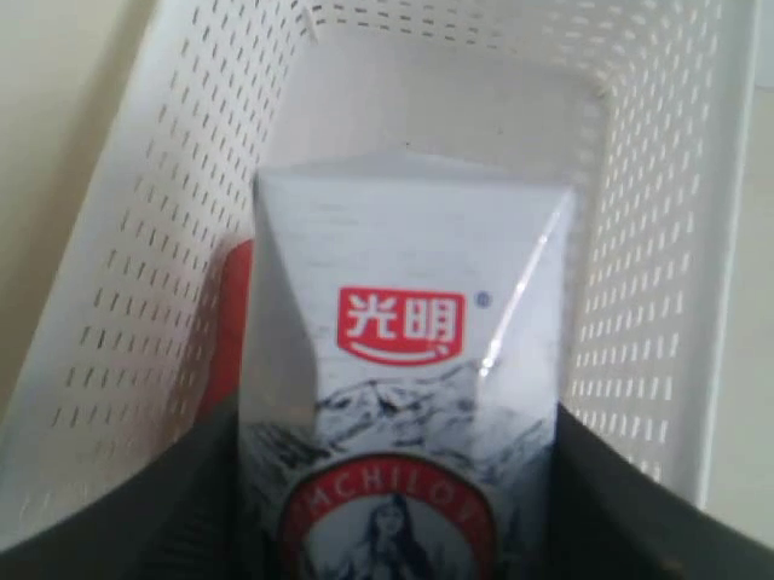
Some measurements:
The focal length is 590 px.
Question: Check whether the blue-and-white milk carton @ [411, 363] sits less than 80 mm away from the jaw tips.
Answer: yes

